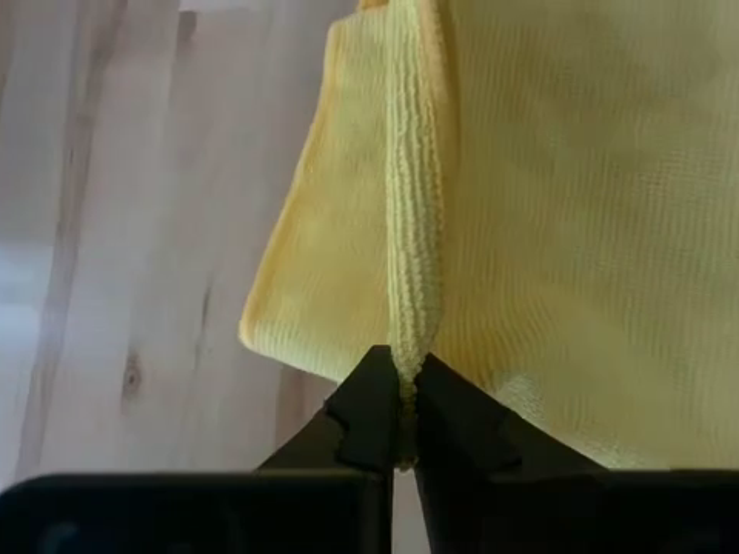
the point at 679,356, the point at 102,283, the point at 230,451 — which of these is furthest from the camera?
the point at 102,283

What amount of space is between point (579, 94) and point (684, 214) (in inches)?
1.85

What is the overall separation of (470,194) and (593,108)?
0.046 meters

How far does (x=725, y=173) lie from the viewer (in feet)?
0.470

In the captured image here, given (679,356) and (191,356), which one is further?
(191,356)

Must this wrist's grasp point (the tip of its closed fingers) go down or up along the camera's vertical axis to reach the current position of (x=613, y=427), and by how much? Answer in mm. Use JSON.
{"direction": "down", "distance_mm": 20}

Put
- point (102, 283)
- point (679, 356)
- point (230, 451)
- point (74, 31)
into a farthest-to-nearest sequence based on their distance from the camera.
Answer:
point (74, 31), point (102, 283), point (230, 451), point (679, 356)

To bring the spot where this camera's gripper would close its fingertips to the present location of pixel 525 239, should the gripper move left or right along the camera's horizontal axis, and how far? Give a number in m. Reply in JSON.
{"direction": "right", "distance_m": 0.039}

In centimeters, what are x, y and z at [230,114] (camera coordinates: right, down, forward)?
(-5.5, -6.4, 19.5)

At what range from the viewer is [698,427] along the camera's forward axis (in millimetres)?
133

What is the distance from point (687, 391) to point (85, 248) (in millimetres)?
217

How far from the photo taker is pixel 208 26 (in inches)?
8.01

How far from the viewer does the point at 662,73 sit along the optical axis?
15.1cm

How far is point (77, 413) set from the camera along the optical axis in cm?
19.1

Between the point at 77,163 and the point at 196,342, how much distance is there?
0.318 feet

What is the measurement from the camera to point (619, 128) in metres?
0.151

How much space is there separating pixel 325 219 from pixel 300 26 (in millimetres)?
83

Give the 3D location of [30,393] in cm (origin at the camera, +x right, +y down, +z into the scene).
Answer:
(-13.8, 4.7, 19.7)

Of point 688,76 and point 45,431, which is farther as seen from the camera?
point 45,431

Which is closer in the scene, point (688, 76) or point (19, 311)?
point (688, 76)

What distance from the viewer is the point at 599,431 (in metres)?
0.132

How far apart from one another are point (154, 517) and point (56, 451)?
7.74 inches

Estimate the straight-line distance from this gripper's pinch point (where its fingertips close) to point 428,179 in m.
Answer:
0.042

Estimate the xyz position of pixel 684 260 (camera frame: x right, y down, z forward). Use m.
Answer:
(0.088, -0.005, 0.141)

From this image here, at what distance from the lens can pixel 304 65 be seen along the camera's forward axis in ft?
0.628

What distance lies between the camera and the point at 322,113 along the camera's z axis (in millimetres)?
178

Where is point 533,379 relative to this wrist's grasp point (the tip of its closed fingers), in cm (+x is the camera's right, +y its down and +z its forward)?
(3.7, 0.7, 2.5)
